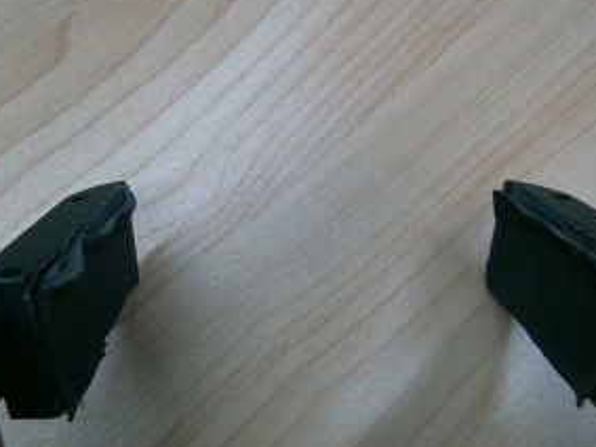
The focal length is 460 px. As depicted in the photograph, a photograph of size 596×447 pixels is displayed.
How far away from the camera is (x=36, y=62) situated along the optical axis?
0.123 metres

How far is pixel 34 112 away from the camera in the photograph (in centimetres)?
11.6

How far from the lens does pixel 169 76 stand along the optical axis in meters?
0.122

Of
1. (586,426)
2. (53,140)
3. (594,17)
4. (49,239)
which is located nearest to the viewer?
(49,239)

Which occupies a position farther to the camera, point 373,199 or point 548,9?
point 548,9

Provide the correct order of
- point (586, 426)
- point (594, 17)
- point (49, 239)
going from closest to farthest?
point (49, 239)
point (586, 426)
point (594, 17)

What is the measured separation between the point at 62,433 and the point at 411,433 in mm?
67

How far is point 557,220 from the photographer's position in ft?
0.245

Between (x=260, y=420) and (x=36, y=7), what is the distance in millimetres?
131

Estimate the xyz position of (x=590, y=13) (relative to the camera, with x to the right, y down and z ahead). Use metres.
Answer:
(0.087, -0.062, 0.138)

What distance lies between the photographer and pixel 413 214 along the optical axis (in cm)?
10.8

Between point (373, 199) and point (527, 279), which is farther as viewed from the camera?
point (373, 199)

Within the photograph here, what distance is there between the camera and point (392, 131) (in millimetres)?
118

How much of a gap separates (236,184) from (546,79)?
9.0 cm

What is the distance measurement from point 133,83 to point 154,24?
0.072ft

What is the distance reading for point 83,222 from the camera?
0.072 m

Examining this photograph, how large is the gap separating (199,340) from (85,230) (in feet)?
0.115

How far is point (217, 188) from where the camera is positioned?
10.9 cm

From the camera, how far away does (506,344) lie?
0.316 ft

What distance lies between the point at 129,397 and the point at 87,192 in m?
0.041

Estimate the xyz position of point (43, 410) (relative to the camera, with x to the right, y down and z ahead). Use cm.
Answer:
(-3.6, 2.6, 6.3)

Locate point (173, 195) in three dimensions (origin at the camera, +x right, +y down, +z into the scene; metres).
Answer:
(-0.030, -0.007, 0.108)

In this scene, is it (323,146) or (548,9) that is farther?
(548,9)
